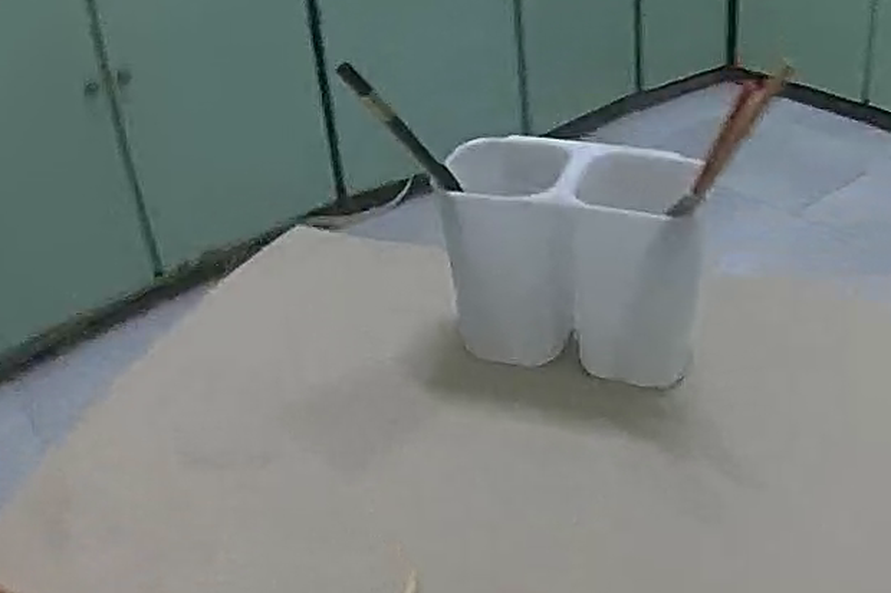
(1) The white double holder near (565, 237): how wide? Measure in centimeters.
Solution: About 14.6 cm, judging by the image.
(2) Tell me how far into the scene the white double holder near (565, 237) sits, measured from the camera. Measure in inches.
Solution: About 18.6 in from the camera.
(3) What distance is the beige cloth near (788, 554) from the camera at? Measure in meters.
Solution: Maybe 0.418 m.
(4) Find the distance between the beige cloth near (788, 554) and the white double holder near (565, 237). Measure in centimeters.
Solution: Straight line: 20.5 cm.
